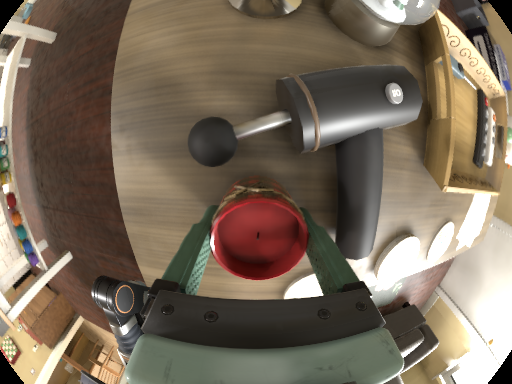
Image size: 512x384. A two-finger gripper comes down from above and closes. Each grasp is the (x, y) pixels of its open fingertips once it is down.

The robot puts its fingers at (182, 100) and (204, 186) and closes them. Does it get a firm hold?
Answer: No

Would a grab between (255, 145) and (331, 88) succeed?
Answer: No

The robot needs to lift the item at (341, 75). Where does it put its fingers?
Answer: [[299, 61], [322, 163]]

